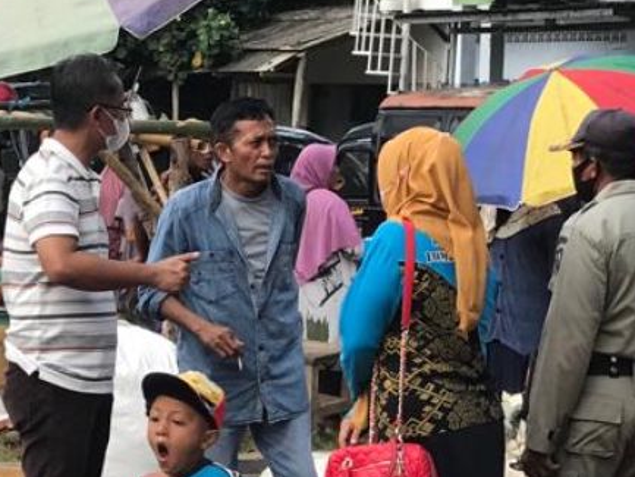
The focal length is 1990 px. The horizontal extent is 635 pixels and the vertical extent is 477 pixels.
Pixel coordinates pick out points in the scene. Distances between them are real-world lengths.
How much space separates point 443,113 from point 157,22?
8.19 meters

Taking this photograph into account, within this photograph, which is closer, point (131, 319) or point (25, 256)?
point (25, 256)

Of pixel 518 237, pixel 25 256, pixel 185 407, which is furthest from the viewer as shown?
pixel 518 237

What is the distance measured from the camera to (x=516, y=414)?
7997 millimetres

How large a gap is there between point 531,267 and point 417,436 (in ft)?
8.97

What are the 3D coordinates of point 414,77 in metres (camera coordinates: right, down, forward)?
(1.23, -2.06, 25.52)

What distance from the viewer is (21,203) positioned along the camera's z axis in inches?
235

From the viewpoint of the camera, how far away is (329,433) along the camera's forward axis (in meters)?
11.1

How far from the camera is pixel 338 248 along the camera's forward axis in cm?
1141

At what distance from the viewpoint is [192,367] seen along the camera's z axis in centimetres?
652

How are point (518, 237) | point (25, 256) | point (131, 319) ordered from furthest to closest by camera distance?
1. point (131, 319)
2. point (518, 237)
3. point (25, 256)

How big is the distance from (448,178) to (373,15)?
19664 mm

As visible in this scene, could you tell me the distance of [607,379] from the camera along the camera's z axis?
5704 millimetres

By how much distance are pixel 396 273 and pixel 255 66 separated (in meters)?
20.5

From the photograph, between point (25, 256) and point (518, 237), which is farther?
point (518, 237)

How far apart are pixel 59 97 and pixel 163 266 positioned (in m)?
0.61

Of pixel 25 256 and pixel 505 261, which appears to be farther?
pixel 505 261

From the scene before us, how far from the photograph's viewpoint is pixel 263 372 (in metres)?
6.55

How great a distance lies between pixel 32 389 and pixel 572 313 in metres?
1.62

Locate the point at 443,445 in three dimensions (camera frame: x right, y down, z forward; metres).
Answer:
(0.36, 0.59, 5.68)

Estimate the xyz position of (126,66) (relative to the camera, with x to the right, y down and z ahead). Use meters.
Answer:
(-2.61, -2.35, 27.10)

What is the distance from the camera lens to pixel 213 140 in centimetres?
677

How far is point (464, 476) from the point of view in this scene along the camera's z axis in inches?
225
